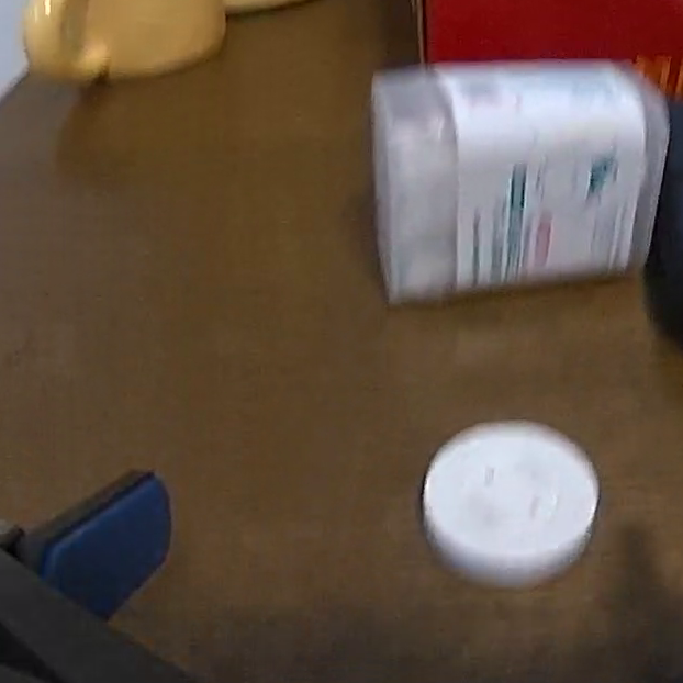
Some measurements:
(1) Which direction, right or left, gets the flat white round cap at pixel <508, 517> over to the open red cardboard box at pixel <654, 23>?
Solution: Right.
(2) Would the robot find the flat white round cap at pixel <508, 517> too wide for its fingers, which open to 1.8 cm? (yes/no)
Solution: Yes.
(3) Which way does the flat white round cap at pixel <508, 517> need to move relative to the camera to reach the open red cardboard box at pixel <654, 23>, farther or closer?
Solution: Farther.
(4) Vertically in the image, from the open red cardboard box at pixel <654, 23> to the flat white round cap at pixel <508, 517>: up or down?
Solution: Down.
